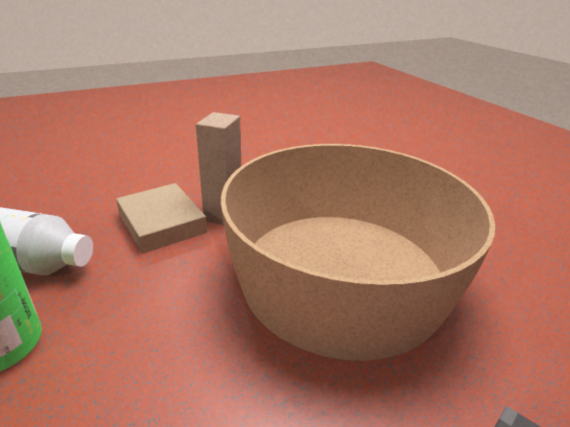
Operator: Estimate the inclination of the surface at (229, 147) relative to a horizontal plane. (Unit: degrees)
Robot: ~90°
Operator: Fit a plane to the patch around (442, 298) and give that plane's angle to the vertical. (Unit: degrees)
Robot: ~7°
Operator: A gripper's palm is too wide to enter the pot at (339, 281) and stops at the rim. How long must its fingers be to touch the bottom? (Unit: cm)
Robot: ~9 centimeters
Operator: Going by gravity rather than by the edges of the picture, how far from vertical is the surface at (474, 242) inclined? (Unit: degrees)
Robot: ~7°
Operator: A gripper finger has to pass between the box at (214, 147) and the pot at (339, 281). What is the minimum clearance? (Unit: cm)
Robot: ~3 centimeters
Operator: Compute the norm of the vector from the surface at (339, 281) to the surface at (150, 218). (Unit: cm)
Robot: ~26 centimeters
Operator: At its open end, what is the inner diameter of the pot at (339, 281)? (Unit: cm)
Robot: ~22 centimeters
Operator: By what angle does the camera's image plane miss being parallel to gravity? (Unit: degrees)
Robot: ~33°
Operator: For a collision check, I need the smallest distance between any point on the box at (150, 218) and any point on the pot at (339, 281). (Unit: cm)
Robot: ~6 centimeters
